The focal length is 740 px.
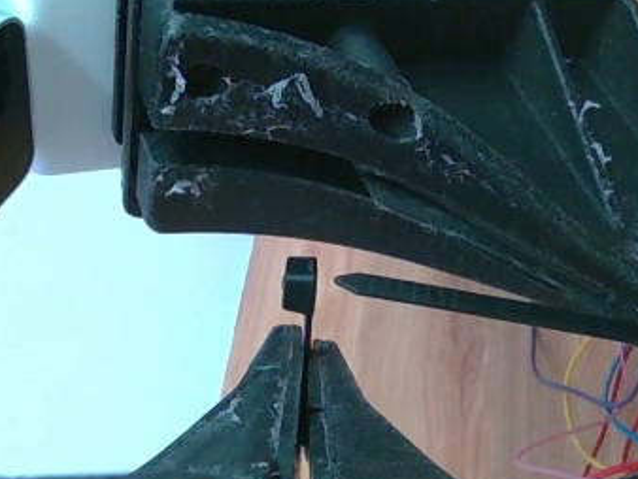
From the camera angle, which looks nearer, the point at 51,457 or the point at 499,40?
the point at 499,40

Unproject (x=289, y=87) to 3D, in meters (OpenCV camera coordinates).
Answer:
(-0.005, -0.025, 0.122)

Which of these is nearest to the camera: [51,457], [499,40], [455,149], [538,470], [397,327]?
[455,149]

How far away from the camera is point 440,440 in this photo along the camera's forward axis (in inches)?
14.27

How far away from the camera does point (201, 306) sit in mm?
724

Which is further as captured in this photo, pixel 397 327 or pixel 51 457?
pixel 51 457

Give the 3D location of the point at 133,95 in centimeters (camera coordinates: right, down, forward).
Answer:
(-3.4, -2.6, 13.4)

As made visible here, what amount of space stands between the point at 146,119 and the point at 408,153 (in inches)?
1.94

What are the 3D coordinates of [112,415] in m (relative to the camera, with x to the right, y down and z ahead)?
(-0.179, 0.153, 0.632)

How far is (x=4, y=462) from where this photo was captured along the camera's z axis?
57.3 centimetres

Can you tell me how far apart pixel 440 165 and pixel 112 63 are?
0.219ft

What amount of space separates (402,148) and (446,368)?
0.274 meters

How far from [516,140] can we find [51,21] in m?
0.088

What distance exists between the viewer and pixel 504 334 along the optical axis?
352 mm

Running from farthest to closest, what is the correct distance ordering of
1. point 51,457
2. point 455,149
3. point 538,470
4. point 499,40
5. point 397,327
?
point 51,457 → point 397,327 → point 538,470 → point 499,40 → point 455,149

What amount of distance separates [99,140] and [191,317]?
1.879ft

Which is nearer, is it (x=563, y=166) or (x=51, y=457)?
(x=563, y=166)

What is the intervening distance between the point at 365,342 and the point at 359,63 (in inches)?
14.07

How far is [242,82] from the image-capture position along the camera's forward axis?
0.400 ft

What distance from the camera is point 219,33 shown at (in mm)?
116

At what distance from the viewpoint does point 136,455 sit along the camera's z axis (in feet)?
2.058

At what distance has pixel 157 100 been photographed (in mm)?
122

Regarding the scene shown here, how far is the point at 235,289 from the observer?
0.753 meters
